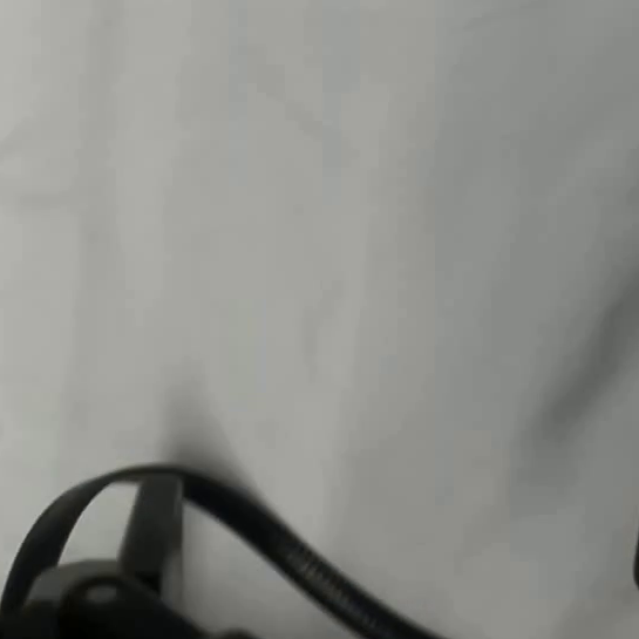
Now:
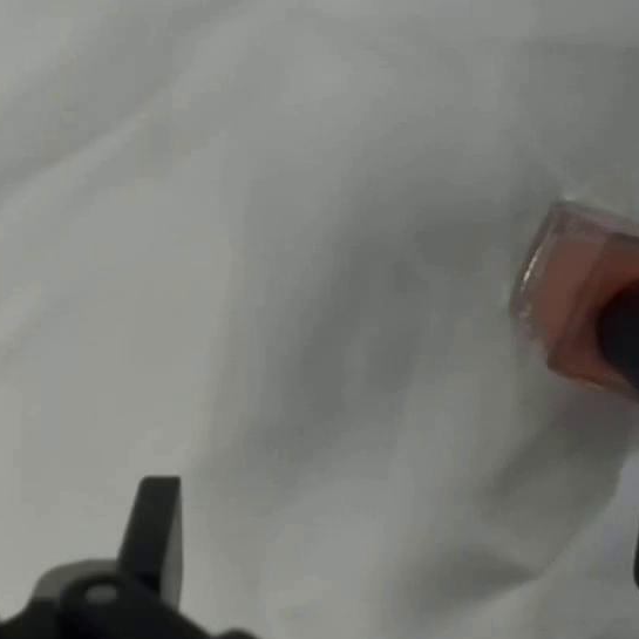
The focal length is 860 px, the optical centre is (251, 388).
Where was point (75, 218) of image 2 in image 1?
out of view
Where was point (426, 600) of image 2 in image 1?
out of view
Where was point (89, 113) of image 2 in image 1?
out of view
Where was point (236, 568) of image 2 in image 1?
out of view
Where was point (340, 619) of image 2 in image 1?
out of view
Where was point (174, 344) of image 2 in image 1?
out of view
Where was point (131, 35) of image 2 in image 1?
out of view
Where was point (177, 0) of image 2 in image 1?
out of view
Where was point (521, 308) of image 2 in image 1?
out of view
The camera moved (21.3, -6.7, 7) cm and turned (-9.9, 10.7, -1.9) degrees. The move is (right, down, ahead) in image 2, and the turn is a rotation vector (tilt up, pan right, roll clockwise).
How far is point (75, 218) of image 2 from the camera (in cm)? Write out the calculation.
In image 1: out of view, so can't triangulate
Depth ≈ 20.1 cm
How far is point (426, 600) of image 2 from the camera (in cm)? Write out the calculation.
In image 1: out of view, so can't triangulate
Depth ≈ 22.2 cm
